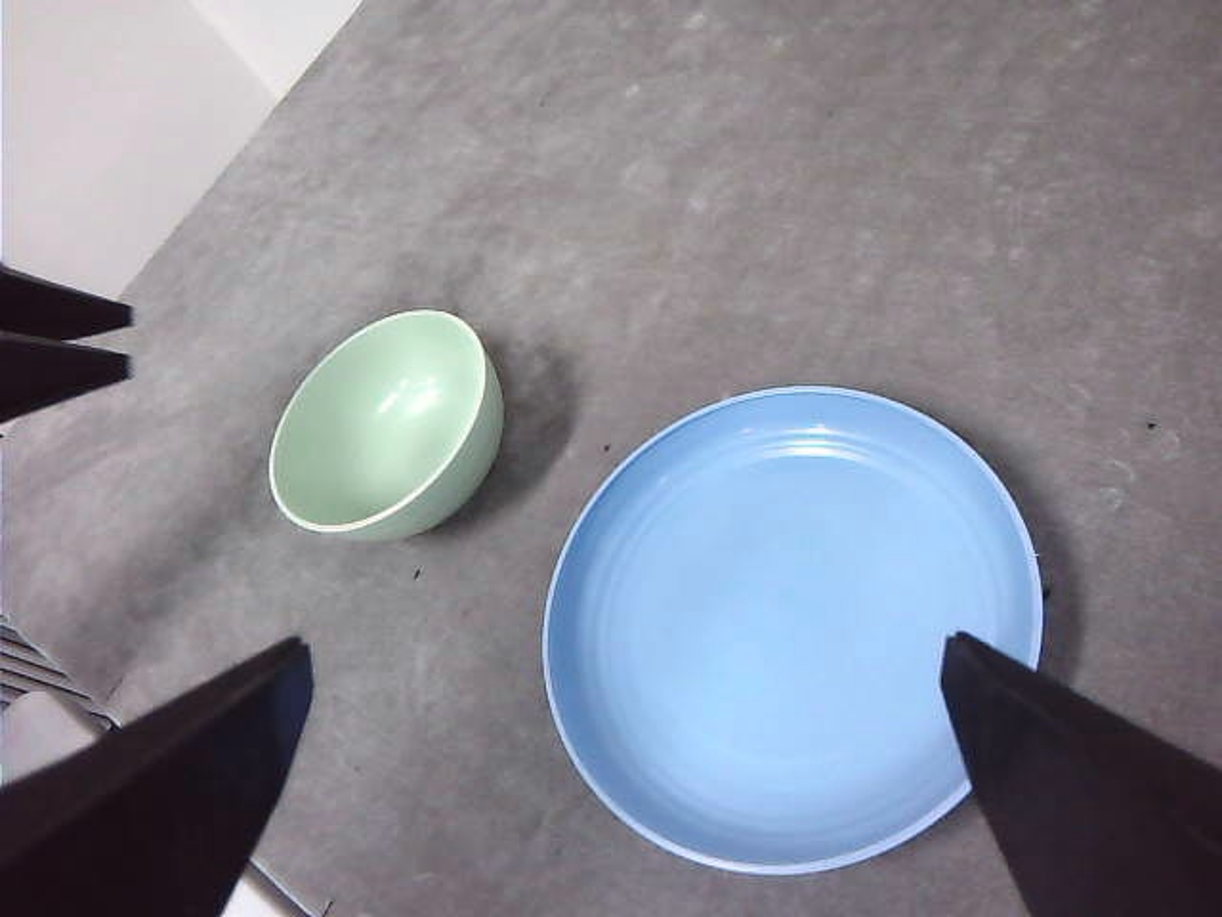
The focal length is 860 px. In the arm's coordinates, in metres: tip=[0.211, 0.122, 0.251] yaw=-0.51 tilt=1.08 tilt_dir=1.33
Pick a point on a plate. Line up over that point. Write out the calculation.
Plate: at (793, 619)
Going straight down, the gripper lands: below the image
Error right in the image ~ -0.029 m
Error up in the image ~ 0.109 m
Image right, in the arm's axes = (cos(yaw), sin(yaw)) = (cos(-0.51), sin(-0.51)) = (0.873, -0.488)
Image up, in the arm's axes = (-sin(yaw), cos(yaw)) = (0.488, 0.873)
Move = error right * image right + error up * image up = -0.029 * (0.873, -0.488) + 0.109 * (0.488, 0.873) = (0.028, 0.109) m
Goal = tip + move = (0.211, 0.122) + (0.028, 0.109) = (0.239, 0.231) m
Distance to move = sqrt(0.028**2 + 0.109**2) = 0.113 m
Lined up before the move (within 0.02 m)? 0.113 >= 0.02, so no
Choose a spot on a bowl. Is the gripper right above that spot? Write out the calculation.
Bowl: at (384, 426)
Going straight down, the gripper lands: below the image
Error right in the image ~ -0.250 m
Error up in the image ~ 0.267 m
Image right, in the arm's axes = (cos(yaw), sin(yaw)) = (cos(-0.51), sin(-0.51)) = (0.873, -0.488)
Image up, in the arm's axes = (-sin(yaw), cos(yaw)) = (0.488, 0.873)
Move = error right * image right + error up * image up = -0.250 * (0.873, -0.488) + 0.267 * (0.488, 0.873) = (-0.088, 0.355) m
Goal = tip + move = (0.211, 0.122) + (-0.088, 0.355) = (0.123, 0.477) m
Distance to move = sqrt((-0.088)**2 + 0.355**2) = 0.366 m
Lined up (within 0.02 m)? 0.366 >= 0.02, so no
